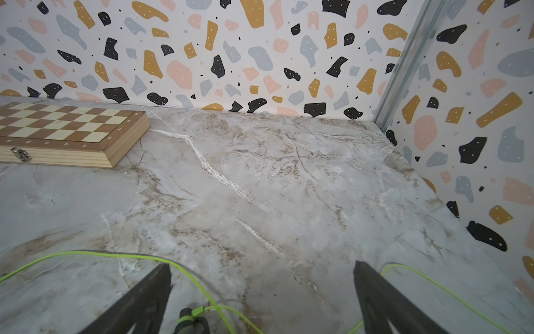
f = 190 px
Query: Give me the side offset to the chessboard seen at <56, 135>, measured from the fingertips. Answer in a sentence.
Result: Seen from the wrist camera, the chessboard seen at <56, 135> is offset from the fingertips by 0.309 m to the left.
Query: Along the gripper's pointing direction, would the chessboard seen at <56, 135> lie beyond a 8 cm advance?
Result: yes
